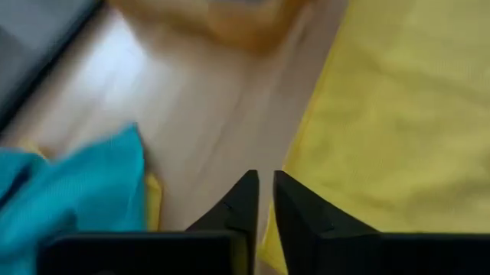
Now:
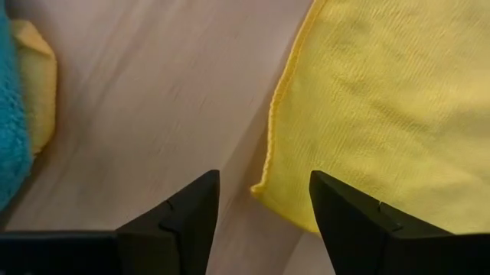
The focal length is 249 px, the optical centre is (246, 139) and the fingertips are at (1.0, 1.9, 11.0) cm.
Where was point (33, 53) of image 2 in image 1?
[152, 189]
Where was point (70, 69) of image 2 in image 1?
[167, 195]
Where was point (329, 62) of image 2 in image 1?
[311, 170]
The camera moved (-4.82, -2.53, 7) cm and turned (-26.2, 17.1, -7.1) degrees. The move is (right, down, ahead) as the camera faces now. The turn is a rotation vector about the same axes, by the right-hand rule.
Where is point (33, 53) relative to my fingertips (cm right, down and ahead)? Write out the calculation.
Same point in image 1: (152, 189)
Lens distortion: small
Without the rotation = (152, 189) rotated by (26.2, -17.1, 7.1) degrees = (49, 50)
Shift in x = 49 - 33 = 16 px
Pixels from centre = 49 - 246 = -197 px
Depth = (focal length * move right - pixels from centre * move ahead) / shift = (249 * (-4.82) - (-197) * 7) / 16 = (-1200.18 - (-1379)) / 16 = 178.82 / 16 = 11.2 cm
Right of the camera ~ -9.8 cm
Down from the camera ~ -4.0 cm
Offset = (right, down, depth) - fingertips = (-9.8, -4.0, 11.2) - (1.0, 1.9, 11.0) = (-10.8, -5.9, 0.2) cm
Between the fingers? no
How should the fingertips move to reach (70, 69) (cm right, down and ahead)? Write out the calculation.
Same point in image 1: (167, 195)
Lens distortion: small
Without the rotation = (167, 195) rotated by (26.2, -17.1, 7.1) degrees = (71, 61)
Shift in y = 61 - 69 = -8 px, too small to triangulate
Depth by eye ~ 11.4 cm
Right of the camera ~ -8.2 cm
Down from the camera ~ -3.3 cm
Offset = (right, down, depth) - fingertips = (-8.2, -3.3, 11.4) - (1.0, 1.9, 11.0) = (-9.2, -5.2, 0.4) cm
Between the fingers? no
